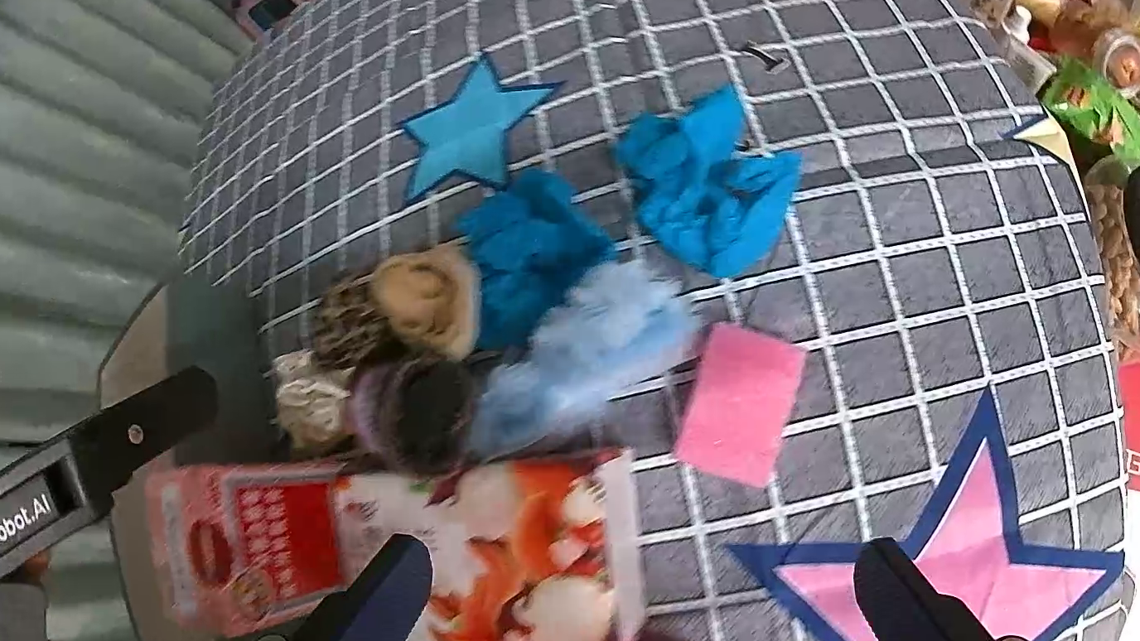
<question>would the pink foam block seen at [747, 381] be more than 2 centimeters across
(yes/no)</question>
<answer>Yes.</answer>
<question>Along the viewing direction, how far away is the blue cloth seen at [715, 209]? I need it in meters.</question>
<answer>0.220 meters.</answer>
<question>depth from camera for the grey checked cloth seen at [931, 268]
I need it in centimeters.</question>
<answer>23.3 centimeters.</answer>
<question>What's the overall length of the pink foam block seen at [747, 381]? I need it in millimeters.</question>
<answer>67 millimeters.</answer>
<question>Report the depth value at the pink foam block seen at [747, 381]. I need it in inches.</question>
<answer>8.9 inches.</answer>
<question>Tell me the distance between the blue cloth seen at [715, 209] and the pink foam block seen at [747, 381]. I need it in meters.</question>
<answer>0.080 meters.</answer>
